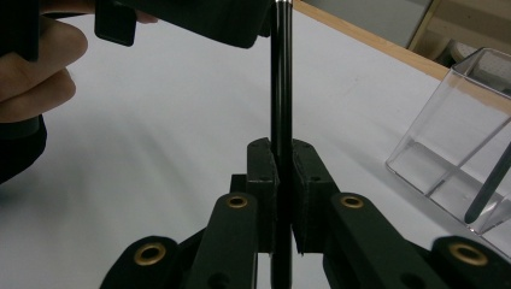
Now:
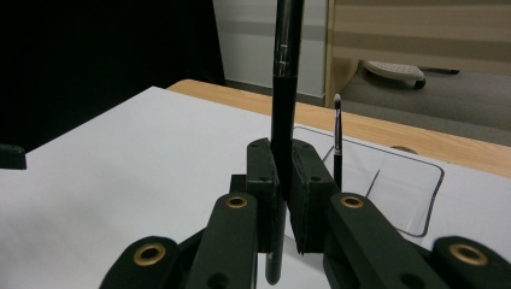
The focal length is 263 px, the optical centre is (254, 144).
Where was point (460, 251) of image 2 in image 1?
on the gripper
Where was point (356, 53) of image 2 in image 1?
[456, 32]
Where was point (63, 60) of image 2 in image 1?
out of view
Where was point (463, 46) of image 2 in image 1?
out of view
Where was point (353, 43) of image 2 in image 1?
[459, 19]
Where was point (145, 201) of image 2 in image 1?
[236, 93]
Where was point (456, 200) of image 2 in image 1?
out of view
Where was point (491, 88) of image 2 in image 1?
out of view
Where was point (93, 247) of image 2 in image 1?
[178, 118]
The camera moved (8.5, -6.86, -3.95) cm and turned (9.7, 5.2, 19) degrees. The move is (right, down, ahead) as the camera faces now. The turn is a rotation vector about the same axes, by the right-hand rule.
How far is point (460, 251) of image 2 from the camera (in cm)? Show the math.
In image 1: it moves with the camera, so can't triangulate
Estimated depth ≈ 5.3 cm
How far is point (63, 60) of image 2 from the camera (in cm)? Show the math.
In image 1: out of view, so can't triangulate
Estimated depth ≈ 96.1 cm
